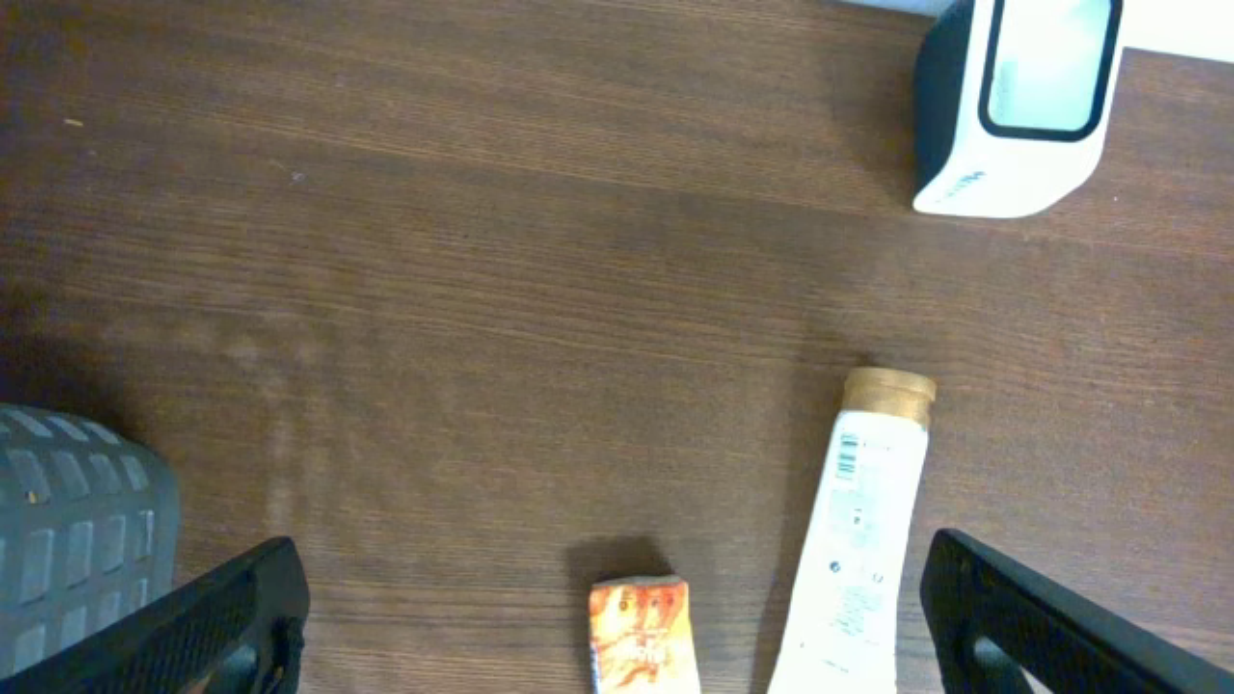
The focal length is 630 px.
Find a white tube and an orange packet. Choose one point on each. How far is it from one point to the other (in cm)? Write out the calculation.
White tube: pixel (837, 646), depth ≈ 34.2 cm
Orange packet: pixel (644, 664), depth ≈ 32.6 cm
Difference in the image plane ≈ 10.7 cm
Depth difference = 34.2 - 32.6 = 1.6 cm
Distance = √(difference in the image plane² + depth difference²) = √(10.7² + 1.6²) = 10.8 cm
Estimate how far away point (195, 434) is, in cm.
34.4
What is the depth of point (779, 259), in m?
0.393
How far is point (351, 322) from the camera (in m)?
0.361
